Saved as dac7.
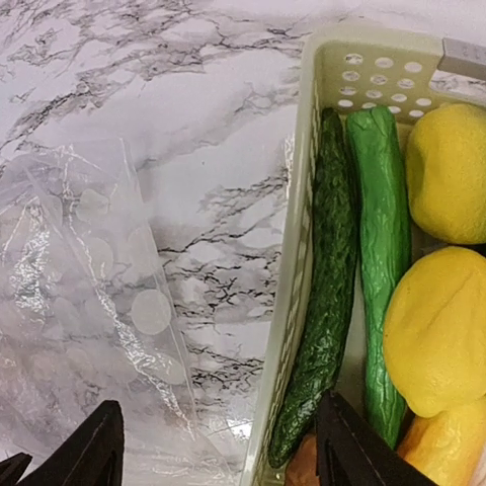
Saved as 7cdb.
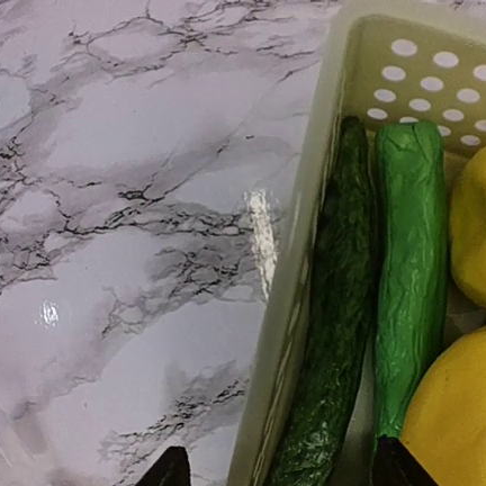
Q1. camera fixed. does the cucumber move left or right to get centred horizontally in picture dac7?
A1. Left

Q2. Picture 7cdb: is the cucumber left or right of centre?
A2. Right

